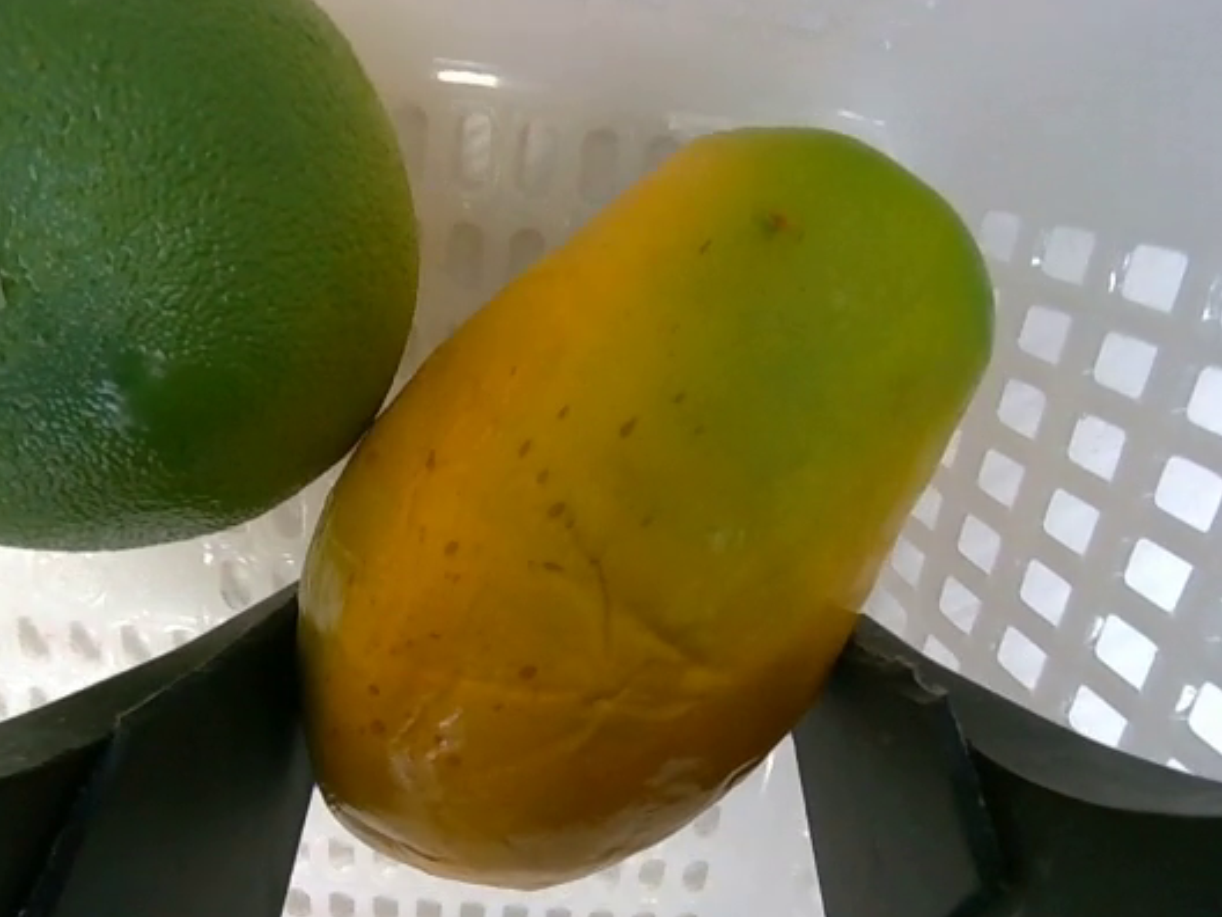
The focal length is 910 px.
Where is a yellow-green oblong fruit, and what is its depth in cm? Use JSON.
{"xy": [605, 543], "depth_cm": 8.6}
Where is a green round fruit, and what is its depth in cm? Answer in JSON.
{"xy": [142, 225], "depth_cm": 8.4}
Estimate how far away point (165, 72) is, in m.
0.084
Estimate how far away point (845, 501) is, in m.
0.092
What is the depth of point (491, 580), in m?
0.088
